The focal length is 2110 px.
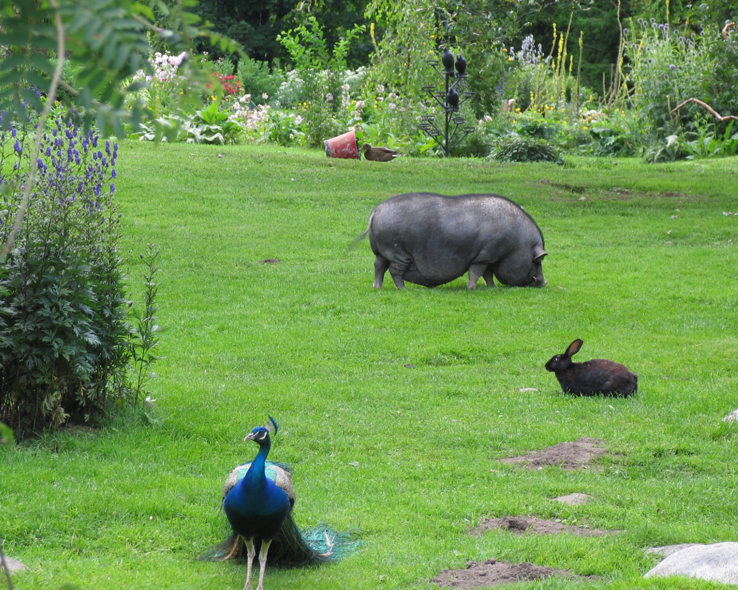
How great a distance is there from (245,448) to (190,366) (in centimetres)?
481

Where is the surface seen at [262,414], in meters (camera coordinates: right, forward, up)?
(-0.88, 17.33, -0.98)

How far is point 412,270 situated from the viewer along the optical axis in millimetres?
27547

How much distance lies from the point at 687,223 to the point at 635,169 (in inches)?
418

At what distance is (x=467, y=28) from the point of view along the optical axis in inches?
1403

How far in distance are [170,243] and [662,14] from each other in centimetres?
4701

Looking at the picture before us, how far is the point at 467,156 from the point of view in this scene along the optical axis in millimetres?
49491

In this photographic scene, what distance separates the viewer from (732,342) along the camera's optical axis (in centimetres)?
2251

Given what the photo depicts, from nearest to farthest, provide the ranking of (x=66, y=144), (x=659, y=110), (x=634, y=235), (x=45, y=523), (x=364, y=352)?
(x=45, y=523) → (x=364, y=352) → (x=66, y=144) → (x=634, y=235) → (x=659, y=110)

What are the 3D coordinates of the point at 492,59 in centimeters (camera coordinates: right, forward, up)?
(313, 5361, 599)

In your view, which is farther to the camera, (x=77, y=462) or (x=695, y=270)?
(x=695, y=270)

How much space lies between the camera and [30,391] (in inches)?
606

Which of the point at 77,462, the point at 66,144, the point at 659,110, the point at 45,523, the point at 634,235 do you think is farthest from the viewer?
the point at 659,110

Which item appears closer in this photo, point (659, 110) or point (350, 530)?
point (350, 530)

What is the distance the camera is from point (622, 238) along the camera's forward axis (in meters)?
33.6

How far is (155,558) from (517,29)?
24.1 m

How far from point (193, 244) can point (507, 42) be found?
4613cm

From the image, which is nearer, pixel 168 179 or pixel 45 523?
pixel 45 523

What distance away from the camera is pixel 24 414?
15.5m

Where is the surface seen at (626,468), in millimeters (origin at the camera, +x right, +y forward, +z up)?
(1870, 15298, -1259)

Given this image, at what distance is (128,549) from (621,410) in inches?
275

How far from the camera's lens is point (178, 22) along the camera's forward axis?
14.8 ft

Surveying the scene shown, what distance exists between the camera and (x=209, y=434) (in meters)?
16.1
